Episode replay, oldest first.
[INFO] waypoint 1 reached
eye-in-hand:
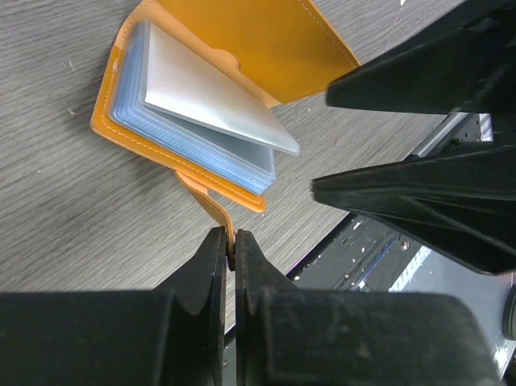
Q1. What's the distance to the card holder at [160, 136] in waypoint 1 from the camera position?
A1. Approx. 151 mm.

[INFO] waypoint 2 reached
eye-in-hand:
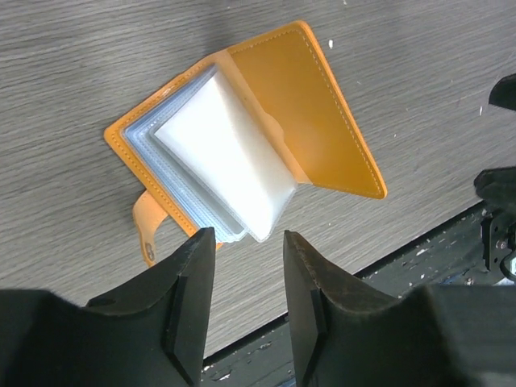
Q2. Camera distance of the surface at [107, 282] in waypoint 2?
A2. Approx. 214 mm.

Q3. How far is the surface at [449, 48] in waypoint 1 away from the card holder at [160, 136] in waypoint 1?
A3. Approx. 124 mm.

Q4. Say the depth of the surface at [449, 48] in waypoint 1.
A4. Approx. 143 mm.

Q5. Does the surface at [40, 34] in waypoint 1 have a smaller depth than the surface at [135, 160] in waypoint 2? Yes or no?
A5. Yes.

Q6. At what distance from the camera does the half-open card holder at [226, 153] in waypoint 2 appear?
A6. Approx. 208 mm.

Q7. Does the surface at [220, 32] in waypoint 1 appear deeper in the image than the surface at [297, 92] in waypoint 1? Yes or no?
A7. No.

